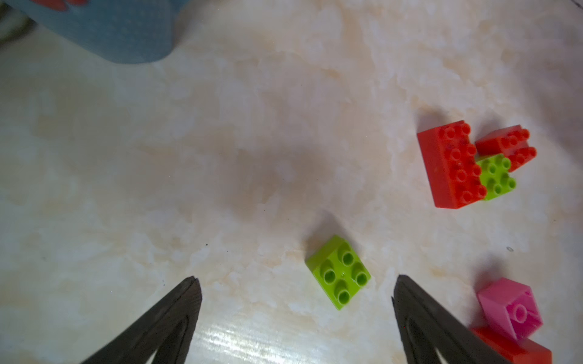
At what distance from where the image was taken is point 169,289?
131 mm

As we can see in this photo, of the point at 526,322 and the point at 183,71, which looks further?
the point at 526,322

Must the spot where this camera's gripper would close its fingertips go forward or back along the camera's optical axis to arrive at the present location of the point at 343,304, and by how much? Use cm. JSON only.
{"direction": "forward", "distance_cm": 3.5}

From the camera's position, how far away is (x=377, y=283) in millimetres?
162

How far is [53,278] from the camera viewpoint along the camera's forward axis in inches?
4.70

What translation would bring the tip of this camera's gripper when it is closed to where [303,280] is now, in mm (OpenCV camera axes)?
(7, 23, 55)

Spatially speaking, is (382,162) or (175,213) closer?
(175,213)

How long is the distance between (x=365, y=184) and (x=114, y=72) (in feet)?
0.630

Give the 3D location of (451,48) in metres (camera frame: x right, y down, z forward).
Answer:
(0.150, -0.113, 0.194)

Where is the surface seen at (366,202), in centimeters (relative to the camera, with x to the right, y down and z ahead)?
(5.9, 2.1, 16.5)

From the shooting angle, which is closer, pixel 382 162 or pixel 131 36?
pixel 131 36

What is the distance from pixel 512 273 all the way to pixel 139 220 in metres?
0.317

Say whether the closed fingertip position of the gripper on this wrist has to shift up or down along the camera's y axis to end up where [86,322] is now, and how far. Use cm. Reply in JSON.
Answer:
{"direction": "down", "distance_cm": 3.2}

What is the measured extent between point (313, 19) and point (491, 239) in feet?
0.798

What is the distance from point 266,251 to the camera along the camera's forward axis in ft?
0.479

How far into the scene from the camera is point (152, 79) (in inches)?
5.42

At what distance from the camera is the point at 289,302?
0.482 ft

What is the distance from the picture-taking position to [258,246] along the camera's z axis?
14.5 cm

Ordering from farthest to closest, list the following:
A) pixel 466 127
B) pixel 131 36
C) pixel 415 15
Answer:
pixel 415 15, pixel 466 127, pixel 131 36

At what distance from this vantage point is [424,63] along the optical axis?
0.186 metres

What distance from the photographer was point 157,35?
0.117 m

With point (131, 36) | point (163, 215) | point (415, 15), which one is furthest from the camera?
point (415, 15)

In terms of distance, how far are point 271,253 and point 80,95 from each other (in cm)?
15.6

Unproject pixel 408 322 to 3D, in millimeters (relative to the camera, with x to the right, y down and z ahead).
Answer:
(48, 58, 85)

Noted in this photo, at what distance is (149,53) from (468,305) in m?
0.307

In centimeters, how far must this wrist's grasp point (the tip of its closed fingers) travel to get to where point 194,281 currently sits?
4.6

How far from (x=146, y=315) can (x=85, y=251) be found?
92 mm
